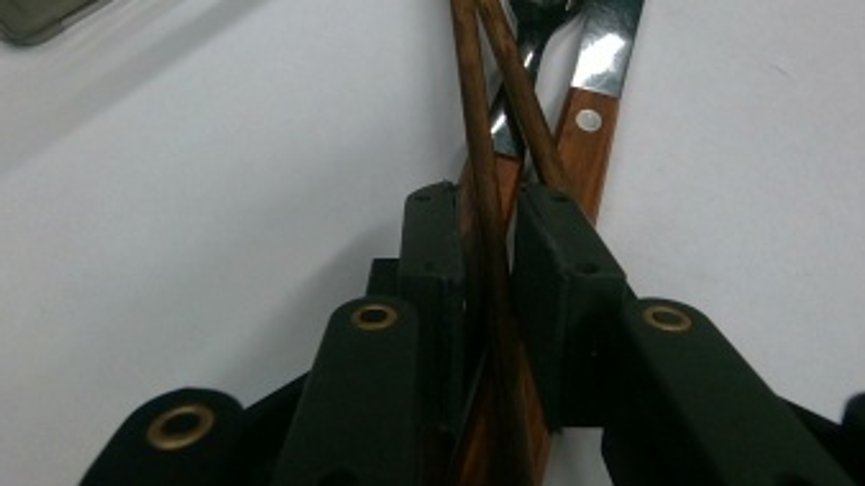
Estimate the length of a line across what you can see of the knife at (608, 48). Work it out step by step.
Physical size ≈ 1.3 cm
Edge pixels: (581, 43), (631, 54)
Size in the image = sqrt((631 - 581)^2 + (54 - 43)^2) = 51 px
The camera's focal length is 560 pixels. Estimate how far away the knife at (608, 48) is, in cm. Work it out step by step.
Depth = focal length * physical size / size in the image = 560 * 1.3 / 51 = 14.3 cm
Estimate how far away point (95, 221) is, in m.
0.132
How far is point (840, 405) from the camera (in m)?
0.113
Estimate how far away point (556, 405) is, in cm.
7.6
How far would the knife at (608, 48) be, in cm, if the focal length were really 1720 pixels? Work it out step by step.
Depth = focal length * physical size / size in the image = 1720 * 1.3 / 51 = 43.8 cm
